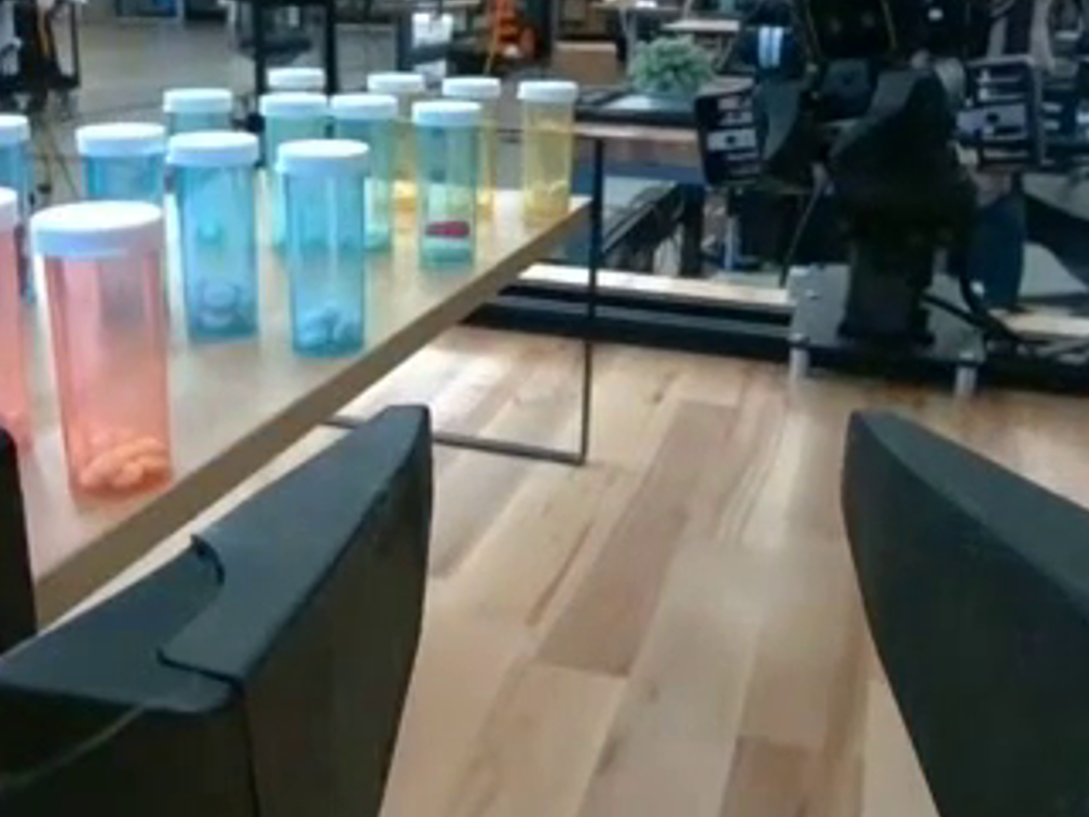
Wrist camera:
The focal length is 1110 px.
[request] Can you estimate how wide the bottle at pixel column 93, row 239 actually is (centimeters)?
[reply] Around 2.3 cm across.
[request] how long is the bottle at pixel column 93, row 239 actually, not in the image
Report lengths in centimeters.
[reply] 6.4 cm end to end.
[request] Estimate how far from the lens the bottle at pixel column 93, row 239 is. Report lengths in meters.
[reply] Roughly 0.235 m.
